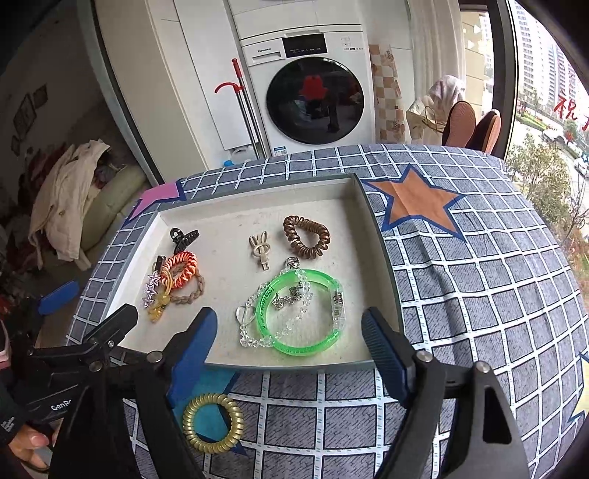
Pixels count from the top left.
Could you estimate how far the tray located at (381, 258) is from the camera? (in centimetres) Approximately 18.0 cm.
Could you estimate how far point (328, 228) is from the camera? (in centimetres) Approximately 24.7 cm.
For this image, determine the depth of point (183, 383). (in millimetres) Approximately 68 mm.
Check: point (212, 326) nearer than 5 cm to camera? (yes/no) No.
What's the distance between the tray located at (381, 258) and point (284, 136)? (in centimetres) Approximately 112.2 cm.
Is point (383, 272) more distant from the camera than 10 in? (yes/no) No.
